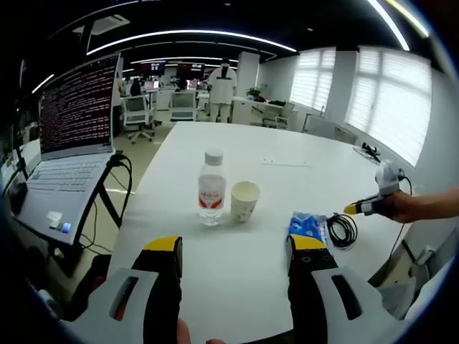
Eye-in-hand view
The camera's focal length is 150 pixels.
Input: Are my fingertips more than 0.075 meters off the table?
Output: yes
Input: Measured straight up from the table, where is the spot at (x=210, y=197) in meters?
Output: approximately 0.096 meters
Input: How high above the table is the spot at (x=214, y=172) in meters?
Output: approximately 0.144 meters
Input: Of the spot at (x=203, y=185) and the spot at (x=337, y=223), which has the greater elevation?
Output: the spot at (x=203, y=185)
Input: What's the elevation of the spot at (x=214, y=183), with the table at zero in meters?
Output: approximately 0.125 meters
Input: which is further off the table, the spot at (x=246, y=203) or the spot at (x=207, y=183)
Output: the spot at (x=207, y=183)
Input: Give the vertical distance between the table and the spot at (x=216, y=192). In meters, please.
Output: approximately 0.108 meters
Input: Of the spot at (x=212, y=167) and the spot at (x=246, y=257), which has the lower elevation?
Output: the spot at (x=246, y=257)
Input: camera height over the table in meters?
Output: approximately 0.295 meters
